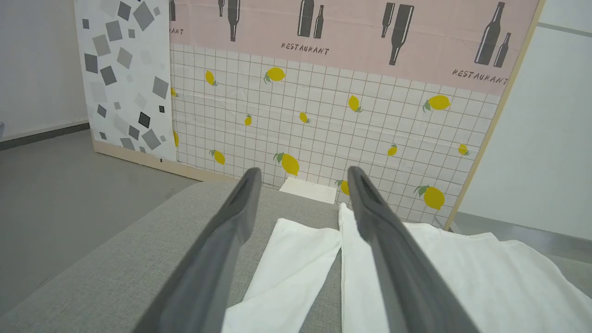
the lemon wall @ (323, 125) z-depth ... 35.5 inches
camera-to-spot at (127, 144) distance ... 47.0 inches
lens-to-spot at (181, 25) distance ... 35.4 inches
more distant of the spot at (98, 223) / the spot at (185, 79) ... the spot at (185, 79)
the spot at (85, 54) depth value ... 40.9 inches
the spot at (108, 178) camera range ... 42.5 inches
